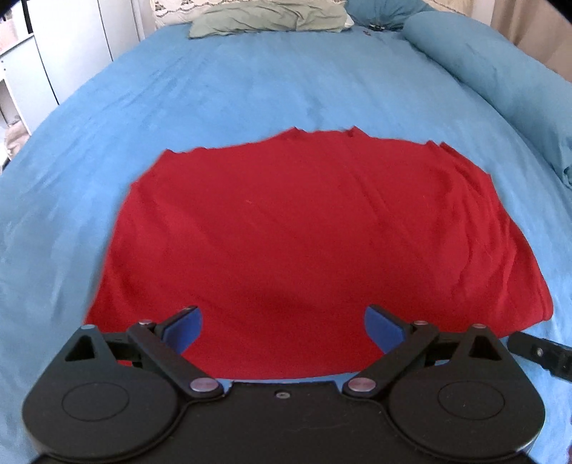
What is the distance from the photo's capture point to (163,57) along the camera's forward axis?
0.580 metres

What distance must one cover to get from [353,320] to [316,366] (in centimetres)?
4.2

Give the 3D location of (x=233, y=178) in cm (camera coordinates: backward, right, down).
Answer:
(-26.8, -5.4, -7.6)

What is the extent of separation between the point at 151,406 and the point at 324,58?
718 mm

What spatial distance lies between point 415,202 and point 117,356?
0.272m

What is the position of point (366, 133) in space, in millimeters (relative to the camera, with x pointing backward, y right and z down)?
(-327, 113, -162)

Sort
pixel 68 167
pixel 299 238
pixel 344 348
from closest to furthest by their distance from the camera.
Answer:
1. pixel 344 348
2. pixel 299 238
3. pixel 68 167

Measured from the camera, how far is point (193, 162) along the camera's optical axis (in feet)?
0.937

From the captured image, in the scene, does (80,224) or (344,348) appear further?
(80,224)

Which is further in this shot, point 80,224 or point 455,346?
point 80,224

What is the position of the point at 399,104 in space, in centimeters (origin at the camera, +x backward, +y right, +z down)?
(-38.7, 20.3, -26.0)

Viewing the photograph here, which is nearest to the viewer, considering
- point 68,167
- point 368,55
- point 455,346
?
point 455,346

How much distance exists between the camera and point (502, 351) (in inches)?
2.56

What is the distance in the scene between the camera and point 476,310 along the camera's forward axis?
178 millimetres

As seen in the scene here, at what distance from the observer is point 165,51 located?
623 mm

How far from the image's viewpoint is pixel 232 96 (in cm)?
39.4

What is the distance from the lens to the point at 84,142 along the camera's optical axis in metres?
0.339

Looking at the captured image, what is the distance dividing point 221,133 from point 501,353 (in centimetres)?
36.4

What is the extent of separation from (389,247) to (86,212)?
1.102 ft

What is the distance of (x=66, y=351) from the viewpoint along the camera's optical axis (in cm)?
6.5

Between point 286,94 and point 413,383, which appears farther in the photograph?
point 286,94

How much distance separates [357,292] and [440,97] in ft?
1.661

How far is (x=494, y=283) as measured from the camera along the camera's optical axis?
0.191m
